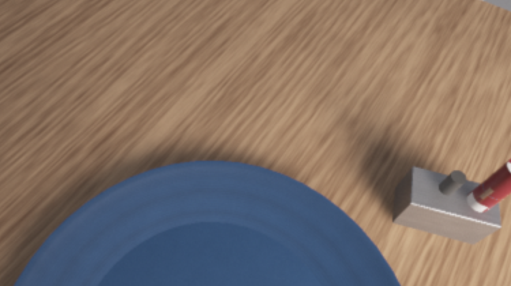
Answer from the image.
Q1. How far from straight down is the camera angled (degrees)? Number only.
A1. 33

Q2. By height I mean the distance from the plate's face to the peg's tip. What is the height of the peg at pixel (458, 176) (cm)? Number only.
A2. 1.9

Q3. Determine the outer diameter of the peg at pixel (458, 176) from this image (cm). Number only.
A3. 1.1

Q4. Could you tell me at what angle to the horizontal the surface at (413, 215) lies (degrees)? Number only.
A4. 90

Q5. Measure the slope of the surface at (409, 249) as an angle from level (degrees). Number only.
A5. 0

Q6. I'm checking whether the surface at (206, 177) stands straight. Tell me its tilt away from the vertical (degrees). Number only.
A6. 68

